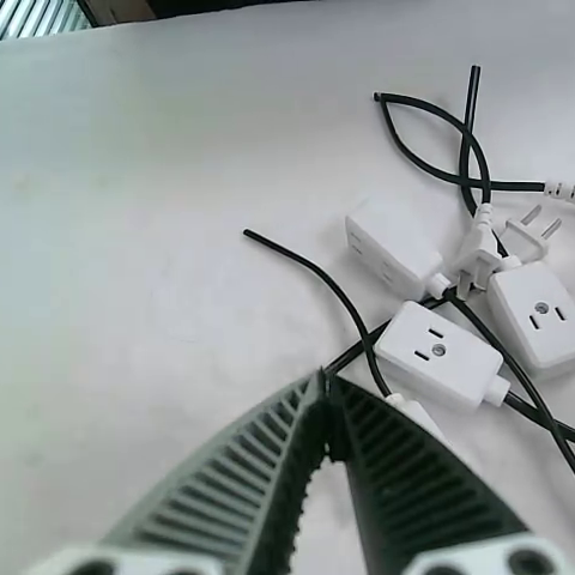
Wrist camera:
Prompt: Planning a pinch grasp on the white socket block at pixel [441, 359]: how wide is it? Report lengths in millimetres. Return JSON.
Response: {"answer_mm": 29}

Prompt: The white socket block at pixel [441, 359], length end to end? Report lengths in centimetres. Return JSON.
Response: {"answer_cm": 5.0}

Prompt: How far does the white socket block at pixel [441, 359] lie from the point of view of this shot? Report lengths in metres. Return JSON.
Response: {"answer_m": 0.206}

